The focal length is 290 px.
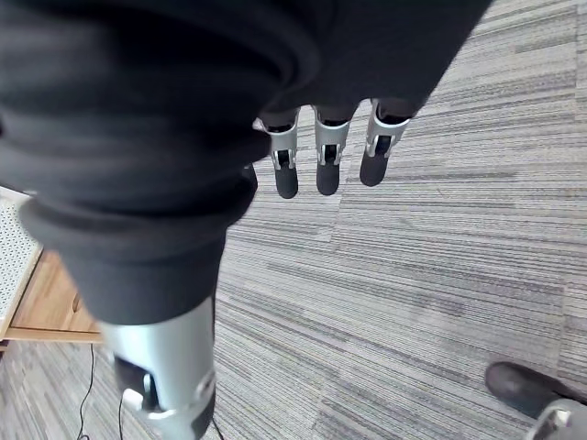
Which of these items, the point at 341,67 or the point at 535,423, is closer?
the point at 341,67

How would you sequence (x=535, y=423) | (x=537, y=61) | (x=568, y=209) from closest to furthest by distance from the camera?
(x=535, y=423) → (x=568, y=209) → (x=537, y=61)

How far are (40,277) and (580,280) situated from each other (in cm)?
119.1

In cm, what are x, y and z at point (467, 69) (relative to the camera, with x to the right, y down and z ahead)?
(38.8, -34.1, 59.9)

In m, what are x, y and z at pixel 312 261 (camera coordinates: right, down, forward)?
(0.078, 0.067, 0.692)

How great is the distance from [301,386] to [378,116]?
2.017 ft

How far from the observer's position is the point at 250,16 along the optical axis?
0.047m

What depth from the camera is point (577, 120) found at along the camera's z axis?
46.9 cm

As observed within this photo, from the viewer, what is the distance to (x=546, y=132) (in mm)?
491

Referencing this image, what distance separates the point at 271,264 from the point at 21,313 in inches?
27.68

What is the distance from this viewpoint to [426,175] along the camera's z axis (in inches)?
23.24

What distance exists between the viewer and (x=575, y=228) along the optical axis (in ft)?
1.435

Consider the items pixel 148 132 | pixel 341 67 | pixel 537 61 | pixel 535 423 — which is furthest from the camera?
pixel 537 61

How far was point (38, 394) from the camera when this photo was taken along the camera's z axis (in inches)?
52.67

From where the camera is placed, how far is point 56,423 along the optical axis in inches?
45.76

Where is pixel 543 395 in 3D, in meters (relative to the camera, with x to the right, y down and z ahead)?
(0.353, 0.217, 0.383)

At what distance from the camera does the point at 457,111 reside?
588 mm

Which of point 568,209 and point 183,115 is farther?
point 568,209

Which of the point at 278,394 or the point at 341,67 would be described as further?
the point at 278,394

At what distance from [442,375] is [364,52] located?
0.557 m

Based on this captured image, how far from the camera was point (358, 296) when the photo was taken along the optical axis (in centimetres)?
60.0

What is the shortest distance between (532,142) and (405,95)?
22.83 inches

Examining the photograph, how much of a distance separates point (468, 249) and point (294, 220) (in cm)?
39.2
